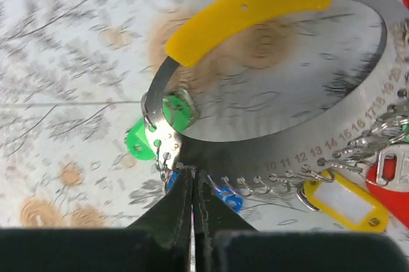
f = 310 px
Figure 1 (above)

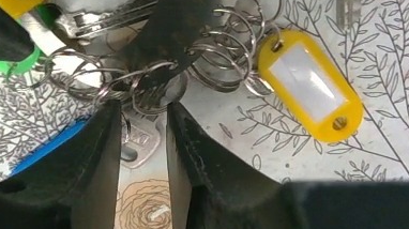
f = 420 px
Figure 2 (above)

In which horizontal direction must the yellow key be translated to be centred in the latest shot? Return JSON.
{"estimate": "left"}
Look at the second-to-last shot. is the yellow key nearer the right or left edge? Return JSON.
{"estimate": "right"}
